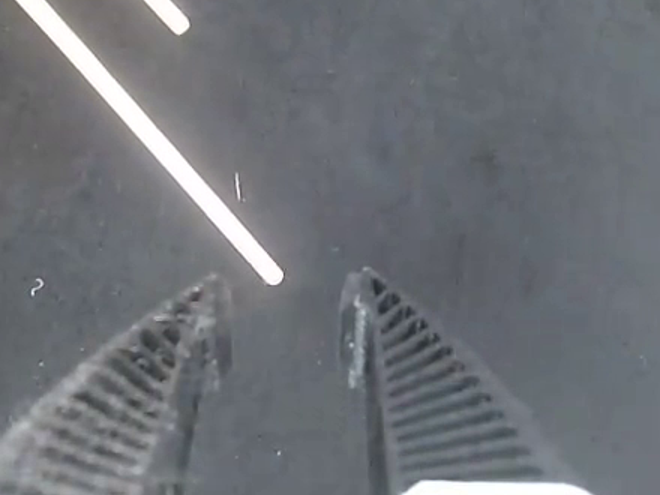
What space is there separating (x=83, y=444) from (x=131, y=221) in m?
0.121

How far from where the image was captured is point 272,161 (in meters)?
0.212

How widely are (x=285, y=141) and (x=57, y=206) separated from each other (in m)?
0.071

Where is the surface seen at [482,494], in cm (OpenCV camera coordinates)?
(1.8, 2.9, 8.4)

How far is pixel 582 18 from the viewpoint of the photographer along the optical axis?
0.247 meters

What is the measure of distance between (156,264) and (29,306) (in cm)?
3.7

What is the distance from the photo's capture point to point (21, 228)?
189 mm

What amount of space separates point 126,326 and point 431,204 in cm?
10.6

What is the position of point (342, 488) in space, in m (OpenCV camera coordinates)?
(0.004, 0.078, 0.227)

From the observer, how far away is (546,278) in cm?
24.8

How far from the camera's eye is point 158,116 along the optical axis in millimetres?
199

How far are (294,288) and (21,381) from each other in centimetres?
8.4

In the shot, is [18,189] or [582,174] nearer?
[18,189]

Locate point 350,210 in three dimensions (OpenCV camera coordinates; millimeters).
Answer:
(7, -12, 222)

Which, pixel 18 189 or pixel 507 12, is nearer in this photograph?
pixel 18 189

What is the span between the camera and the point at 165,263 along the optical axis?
0.203m

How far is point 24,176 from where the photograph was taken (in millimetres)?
188

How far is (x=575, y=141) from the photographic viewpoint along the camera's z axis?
249 millimetres

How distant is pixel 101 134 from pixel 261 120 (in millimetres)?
48

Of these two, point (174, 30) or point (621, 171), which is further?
point (621, 171)

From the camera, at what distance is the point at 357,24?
0.716 ft
